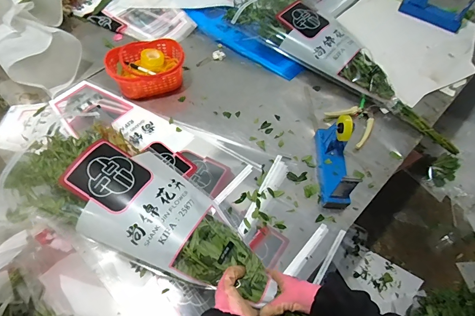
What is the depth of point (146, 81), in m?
0.815
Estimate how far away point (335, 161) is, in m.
0.703
